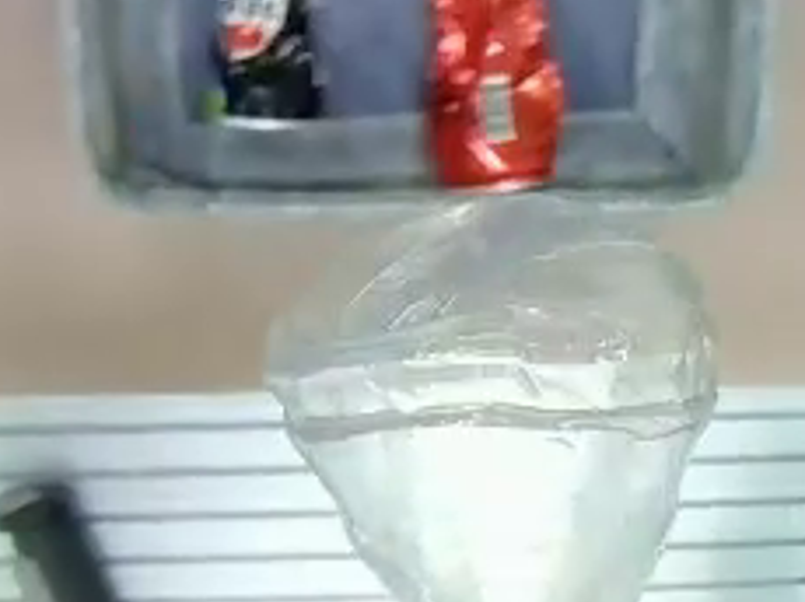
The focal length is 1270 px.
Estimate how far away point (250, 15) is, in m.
0.505
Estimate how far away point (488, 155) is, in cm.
52.9
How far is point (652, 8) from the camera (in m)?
0.555
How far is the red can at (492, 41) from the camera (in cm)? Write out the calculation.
Actual span ≈ 5.0 cm
Opposite edges: (432, 44), (551, 39)
Span in pixels = √((551 − 432)² + (44 − 39)²) = 119 px
Distance = focal length × actual span / span in pixels = 1270 × 5.0 / 119 = 53.4 cm
